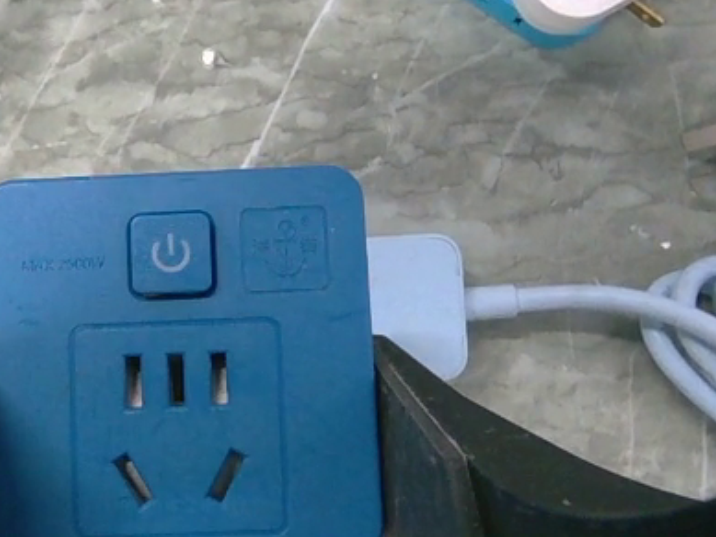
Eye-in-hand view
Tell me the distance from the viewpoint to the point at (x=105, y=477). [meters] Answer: The camera is 0.110 m from the point at (x=105, y=477).
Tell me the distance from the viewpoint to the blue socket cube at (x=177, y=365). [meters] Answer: The camera is 0.114 m from the blue socket cube at (x=177, y=365).
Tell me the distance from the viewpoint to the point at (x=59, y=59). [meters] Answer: The camera is 0.263 m from the point at (x=59, y=59).
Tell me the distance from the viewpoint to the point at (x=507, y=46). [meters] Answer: The camera is 0.274 m from the point at (x=507, y=46).
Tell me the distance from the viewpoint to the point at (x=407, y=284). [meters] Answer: The camera is 0.243 m from the point at (x=407, y=284).
